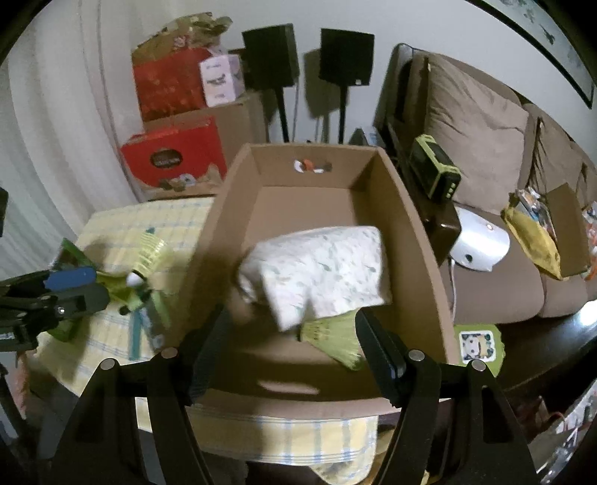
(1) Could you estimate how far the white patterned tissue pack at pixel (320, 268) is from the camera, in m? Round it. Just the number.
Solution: 0.21
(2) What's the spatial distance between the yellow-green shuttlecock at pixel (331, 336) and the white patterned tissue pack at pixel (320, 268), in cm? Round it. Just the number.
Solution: 7
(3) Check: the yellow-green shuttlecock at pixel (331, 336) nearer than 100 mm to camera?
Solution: Nope
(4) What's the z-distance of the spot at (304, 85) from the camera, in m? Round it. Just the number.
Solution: 0.82
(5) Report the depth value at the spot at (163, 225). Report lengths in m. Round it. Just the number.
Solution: 0.37
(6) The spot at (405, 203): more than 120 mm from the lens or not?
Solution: Yep
